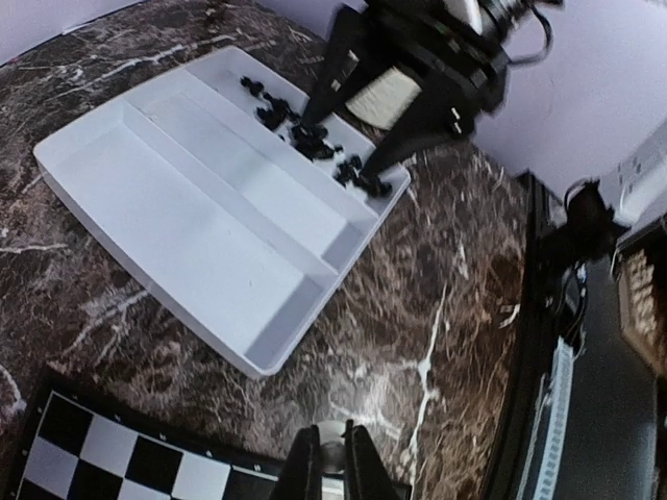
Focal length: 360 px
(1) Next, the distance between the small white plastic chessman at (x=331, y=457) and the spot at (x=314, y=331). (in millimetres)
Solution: 204 mm
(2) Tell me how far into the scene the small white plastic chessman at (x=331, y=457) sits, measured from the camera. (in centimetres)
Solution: 8.3 cm
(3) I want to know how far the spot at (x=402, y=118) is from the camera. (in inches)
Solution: 7.1 in
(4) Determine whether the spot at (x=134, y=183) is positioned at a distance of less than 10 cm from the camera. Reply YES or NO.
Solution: NO
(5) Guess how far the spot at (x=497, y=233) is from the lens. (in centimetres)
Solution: 45.7 cm
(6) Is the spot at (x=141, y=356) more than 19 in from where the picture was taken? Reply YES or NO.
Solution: NO
